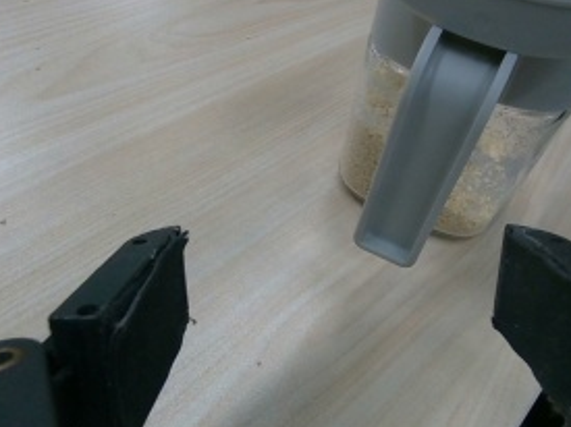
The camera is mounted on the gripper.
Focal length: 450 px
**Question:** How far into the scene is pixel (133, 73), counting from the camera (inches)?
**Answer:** around 9.6 in

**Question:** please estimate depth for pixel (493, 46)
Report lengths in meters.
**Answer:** around 0.111 m

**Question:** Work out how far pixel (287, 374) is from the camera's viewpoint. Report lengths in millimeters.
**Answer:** around 145 mm

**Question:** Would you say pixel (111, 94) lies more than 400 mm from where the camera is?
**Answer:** no

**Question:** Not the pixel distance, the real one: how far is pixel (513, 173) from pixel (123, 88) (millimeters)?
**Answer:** around 188 mm

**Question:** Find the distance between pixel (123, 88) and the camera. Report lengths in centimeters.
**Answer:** around 23.5 cm

